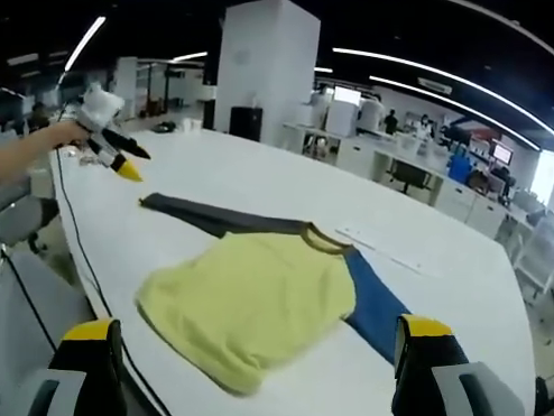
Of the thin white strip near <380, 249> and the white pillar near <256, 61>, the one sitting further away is the white pillar.
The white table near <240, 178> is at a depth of 85.8 centimeters.
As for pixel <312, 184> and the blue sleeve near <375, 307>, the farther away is pixel <312, 184>.
